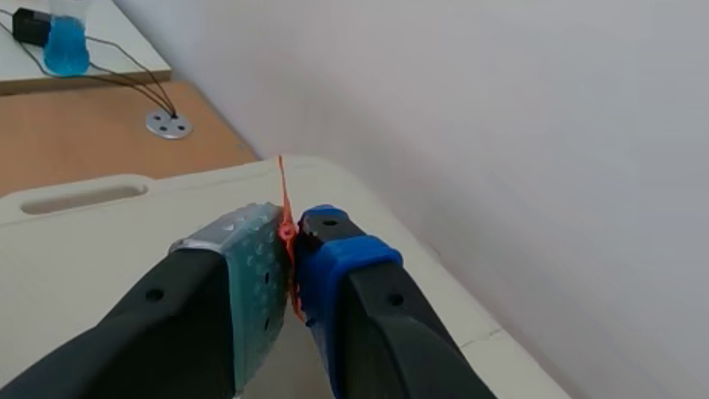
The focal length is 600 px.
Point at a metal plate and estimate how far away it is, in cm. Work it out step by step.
Location: (166, 126)
Edges: (145, 119), (192, 131)
Size in pixels = sqrt((192 - 145)**2 + (131 - 119)**2) = 49 px
Physical size ~ 7.5 cm
Distance from the camera = focal length * physical size / size in pixels = 600 * 7.5 / 49 = 91.8 cm
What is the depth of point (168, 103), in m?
1.025
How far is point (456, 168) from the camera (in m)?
0.718
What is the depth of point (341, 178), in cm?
63.6
